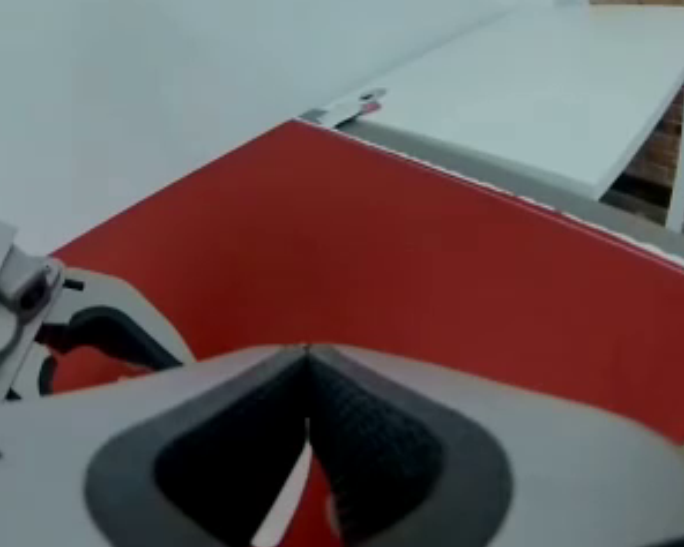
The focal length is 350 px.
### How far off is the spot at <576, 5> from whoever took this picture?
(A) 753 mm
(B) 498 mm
(A)

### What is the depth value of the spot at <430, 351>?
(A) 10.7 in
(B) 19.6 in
(A)

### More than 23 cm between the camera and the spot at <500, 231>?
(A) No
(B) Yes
(B)

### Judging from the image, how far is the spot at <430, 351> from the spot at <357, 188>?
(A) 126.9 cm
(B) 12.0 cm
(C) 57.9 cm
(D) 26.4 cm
(D)

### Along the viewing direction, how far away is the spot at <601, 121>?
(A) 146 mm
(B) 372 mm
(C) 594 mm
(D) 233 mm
(B)

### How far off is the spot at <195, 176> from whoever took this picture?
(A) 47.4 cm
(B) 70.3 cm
(B)

